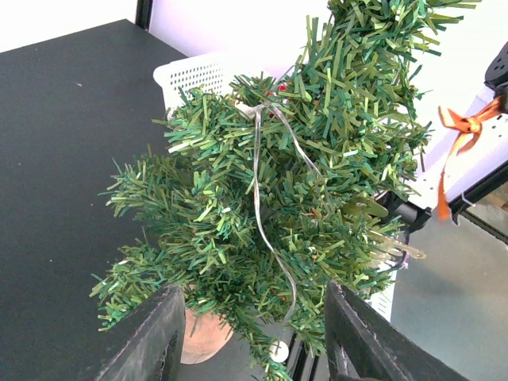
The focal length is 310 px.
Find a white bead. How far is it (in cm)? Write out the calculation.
Pixel: (282, 352)
Edge pixels: (279, 341), (279, 362)
Size in the image = 362 - 341 = 21 px
True size ~ 1.6 cm
Distance from the camera = focal length * true size / size in the image = 310 * 1.6 / 21 = 23.6 cm
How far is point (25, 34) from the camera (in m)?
0.62
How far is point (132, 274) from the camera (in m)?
0.21
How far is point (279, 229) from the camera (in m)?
0.21
